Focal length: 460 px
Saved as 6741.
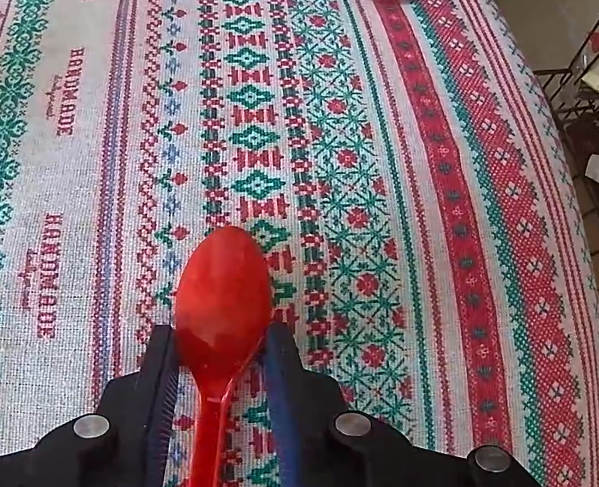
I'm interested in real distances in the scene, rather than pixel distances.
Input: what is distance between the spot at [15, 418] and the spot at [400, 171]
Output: I'd say 0.148 m.
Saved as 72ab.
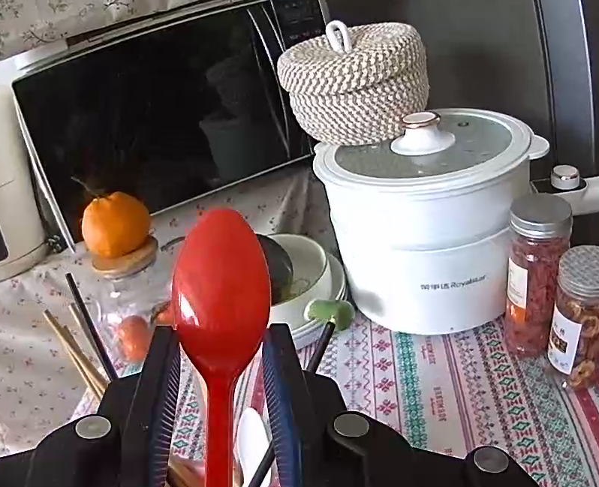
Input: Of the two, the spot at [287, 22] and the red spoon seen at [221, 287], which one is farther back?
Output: Farther: the spot at [287, 22]
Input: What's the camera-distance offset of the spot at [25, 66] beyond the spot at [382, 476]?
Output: Close to 0.407 m.
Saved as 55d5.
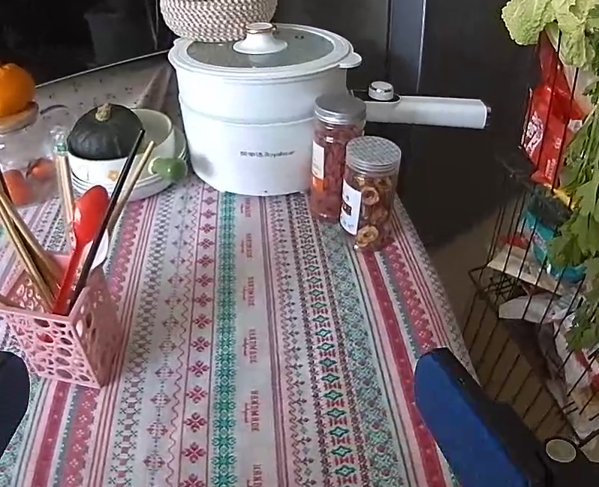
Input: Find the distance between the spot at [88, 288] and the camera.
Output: It's roughly 0.334 m from the lens.
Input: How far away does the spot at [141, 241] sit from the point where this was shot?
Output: It's 0.529 m away.
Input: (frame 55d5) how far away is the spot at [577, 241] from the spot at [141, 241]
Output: Around 0.459 m, point to point.
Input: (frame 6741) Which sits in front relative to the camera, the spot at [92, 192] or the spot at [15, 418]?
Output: Closer: the spot at [15, 418]
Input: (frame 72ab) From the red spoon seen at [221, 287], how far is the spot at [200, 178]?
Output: Approximately 0.541 m.
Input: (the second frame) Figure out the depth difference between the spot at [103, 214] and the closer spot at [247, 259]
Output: Approximately 0.351 m.
